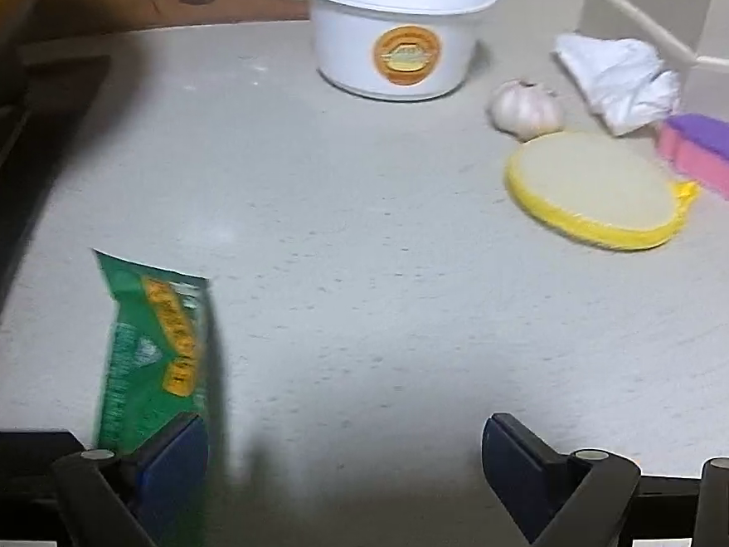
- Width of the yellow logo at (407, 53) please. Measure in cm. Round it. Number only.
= 4
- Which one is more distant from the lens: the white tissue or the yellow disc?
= white tissue
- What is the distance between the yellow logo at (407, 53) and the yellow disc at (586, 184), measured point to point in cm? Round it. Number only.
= 15
